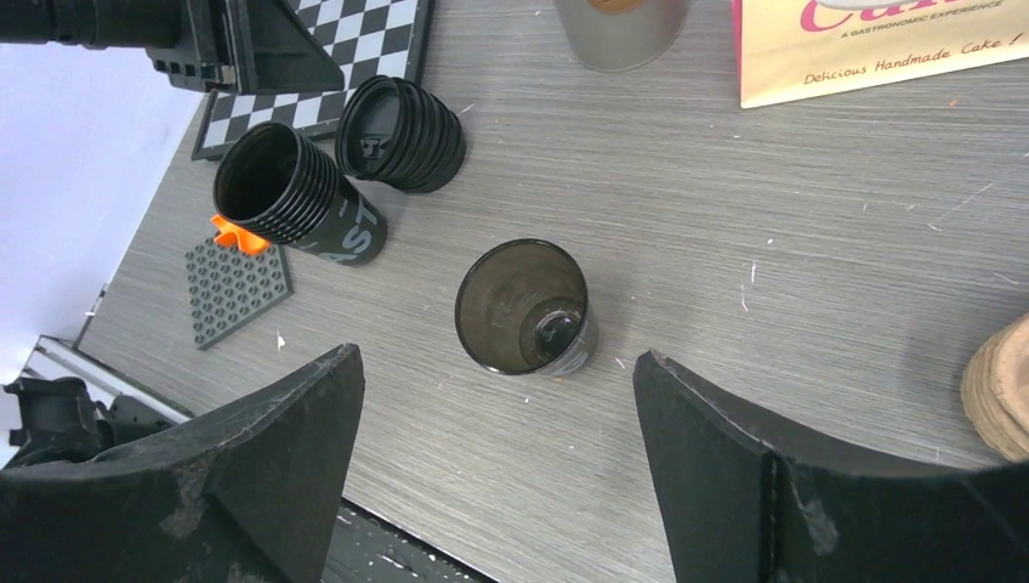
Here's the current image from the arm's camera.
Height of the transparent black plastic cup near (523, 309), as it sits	3.7 inches
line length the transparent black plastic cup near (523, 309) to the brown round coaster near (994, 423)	10.6 inches
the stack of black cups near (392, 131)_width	4.6 inches
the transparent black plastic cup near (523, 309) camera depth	15.5 inches
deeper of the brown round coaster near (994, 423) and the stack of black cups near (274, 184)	the stack of black cups
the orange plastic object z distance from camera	21.6 inches
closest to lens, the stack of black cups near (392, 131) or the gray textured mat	the stack of black cups
